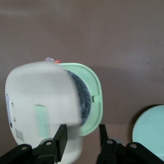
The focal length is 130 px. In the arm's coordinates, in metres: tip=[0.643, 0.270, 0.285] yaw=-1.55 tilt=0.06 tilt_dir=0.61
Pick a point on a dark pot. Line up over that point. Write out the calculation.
Dark pot: pixel (83, 95)
Spot straight below the gripper: (89, 105)
Error right in the image: about -0.010 m
Error up in the image: about 0.019 m
Image right, in the arm's axes = (cos(yaw), sin(yaw)) = (cos(-1.55), sin(-1.55)) = (0.021, -1.000)
Image up, in the arm's axes = (-sin(yaw), cos(yaw)) = (1.000, 0.021)
Move = error right * image right + error up * image up = -0.010 * (0.021, -1.000) + 0.019 * (1.000, 0.021) = (0.019, 0.010) m
Target = tip + move = (0.643, 0.270) + (0.019, 0.010) = (0.662, 0.280) m
Length of the move = sqrt(0.019^2 + 0.010^2) = 0.021 m
Already lined up (within 0.02 m)? 0.021 >= 0.02, so no
